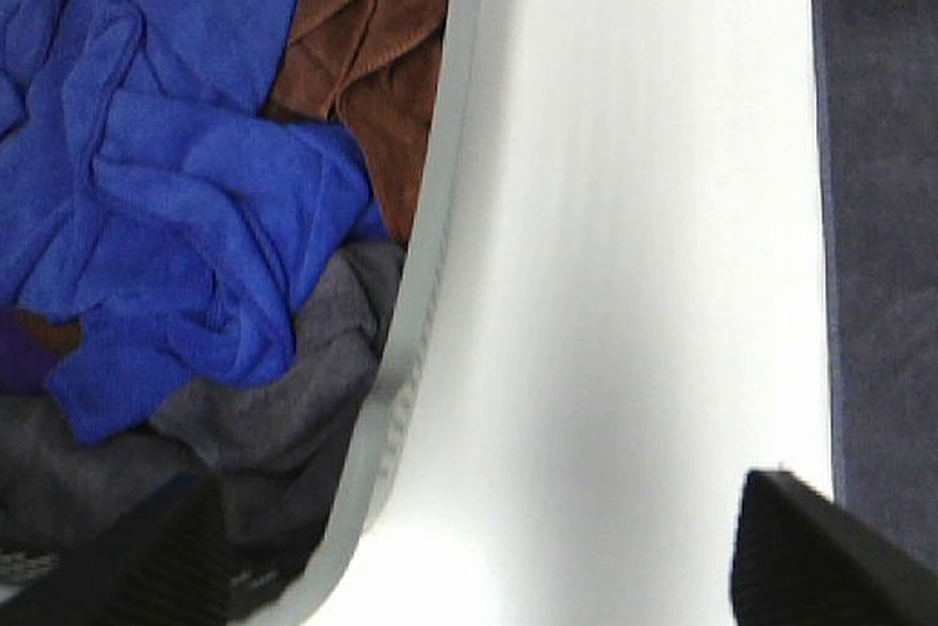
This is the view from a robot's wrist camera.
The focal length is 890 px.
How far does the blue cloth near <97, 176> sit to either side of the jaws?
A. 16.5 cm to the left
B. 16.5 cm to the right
A
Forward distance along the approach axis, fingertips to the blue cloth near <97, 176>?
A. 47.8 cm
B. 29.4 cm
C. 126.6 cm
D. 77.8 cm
B
